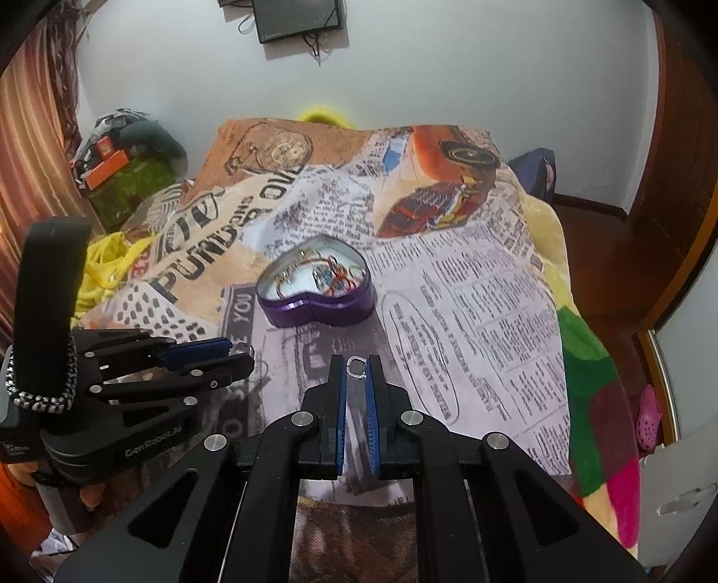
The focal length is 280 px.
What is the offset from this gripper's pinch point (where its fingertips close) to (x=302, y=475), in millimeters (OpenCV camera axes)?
(-14, 13, -65)

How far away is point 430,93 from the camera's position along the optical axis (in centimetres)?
101.2

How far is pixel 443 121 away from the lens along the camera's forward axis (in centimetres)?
111.2

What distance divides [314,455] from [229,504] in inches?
1.12

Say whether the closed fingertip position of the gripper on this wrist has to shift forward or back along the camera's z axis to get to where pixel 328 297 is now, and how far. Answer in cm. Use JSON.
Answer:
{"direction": "forward", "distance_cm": 8.2}

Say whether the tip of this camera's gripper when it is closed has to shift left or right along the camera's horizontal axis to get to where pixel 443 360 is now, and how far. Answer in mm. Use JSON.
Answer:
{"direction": "right", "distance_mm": 65}

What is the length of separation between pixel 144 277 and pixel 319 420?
295 mm

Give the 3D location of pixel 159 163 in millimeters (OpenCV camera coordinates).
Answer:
(-1181, -822, 1269)

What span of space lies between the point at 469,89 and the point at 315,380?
4.643 feet

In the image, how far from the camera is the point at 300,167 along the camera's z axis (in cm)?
39.6

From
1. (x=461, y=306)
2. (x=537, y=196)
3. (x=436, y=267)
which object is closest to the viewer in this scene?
(x=461, y=306)

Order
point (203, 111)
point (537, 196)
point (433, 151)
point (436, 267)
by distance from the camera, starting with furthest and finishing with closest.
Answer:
point (203, 111)
point (537, 196)
point (433, 151)
point (436, 267)

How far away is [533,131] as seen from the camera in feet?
3.332

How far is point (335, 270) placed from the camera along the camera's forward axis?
0.242 m

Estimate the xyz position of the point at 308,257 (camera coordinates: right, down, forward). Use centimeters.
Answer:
(-4.1, -3.8, 26.8)

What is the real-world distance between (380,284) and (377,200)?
0.139 meters

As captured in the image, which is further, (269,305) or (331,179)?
(331,179)

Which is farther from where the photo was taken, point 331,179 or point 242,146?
point 242,146

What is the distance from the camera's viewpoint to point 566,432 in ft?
0.419

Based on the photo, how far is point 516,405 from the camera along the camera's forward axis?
149 mm

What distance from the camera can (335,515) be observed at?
11.7cm

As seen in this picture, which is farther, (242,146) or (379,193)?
(242,146)

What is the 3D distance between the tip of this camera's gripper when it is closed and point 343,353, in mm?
72

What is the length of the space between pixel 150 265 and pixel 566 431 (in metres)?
0.519

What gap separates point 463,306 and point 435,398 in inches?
3.58

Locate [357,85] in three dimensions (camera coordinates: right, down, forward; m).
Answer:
(0.036, -0.999, 1.032)

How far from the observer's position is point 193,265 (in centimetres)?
26.6
